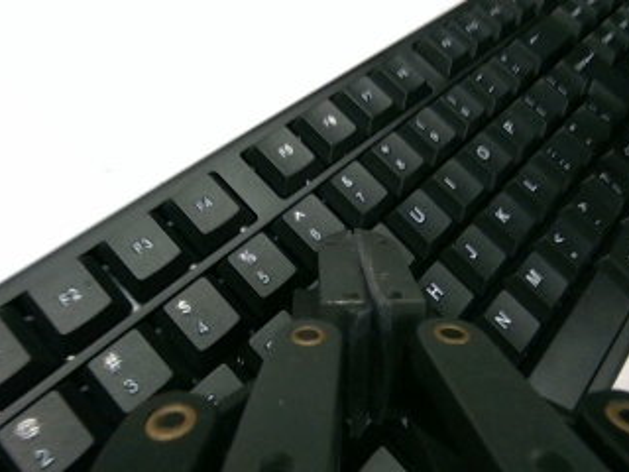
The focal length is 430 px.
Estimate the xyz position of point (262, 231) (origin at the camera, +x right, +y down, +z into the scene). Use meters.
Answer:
(-0.014, -0.001, 0.117)

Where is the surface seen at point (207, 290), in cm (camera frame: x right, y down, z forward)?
(-2.6, 1.3, 10.3)

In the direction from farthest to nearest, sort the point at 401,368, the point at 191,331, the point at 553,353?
the point at 553,353 > the point at 191,331 > the point at 401,368

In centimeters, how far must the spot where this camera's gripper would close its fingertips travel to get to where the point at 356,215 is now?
1.6

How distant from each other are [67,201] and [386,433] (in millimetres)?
112

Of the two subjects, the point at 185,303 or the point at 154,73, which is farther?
the point at 154,73

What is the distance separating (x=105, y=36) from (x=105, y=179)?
0.212ft

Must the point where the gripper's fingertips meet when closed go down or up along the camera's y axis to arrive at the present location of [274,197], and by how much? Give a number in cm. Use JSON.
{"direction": "up", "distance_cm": 1.8}

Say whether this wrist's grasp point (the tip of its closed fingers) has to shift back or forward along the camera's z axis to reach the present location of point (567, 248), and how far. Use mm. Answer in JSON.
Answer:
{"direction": "forward", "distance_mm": 21}

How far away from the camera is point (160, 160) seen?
142 millimetres

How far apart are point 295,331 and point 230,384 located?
1.35 inches

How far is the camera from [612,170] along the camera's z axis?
15.5cm

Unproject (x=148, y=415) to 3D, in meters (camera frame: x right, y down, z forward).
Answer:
(-0.022, 0.024, 0.056)

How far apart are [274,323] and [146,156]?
0.076 metres

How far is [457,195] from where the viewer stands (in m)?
0.133

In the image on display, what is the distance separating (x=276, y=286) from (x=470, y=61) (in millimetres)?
124

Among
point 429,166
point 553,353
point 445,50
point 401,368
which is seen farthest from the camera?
point 445,50

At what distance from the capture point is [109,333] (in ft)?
0.319

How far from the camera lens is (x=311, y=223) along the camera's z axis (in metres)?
0.117

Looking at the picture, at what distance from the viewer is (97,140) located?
14.1 centimetres

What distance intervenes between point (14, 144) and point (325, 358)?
0.420 feet

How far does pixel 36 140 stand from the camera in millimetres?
136

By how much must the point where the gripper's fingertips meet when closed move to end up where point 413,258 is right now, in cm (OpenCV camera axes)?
(1.8, -0.1, 0.8)

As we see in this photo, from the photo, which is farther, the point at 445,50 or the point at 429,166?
the point at 445,50

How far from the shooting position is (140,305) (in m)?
0.102

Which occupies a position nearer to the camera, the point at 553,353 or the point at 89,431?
the point at 89,431

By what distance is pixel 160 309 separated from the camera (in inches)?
4.07
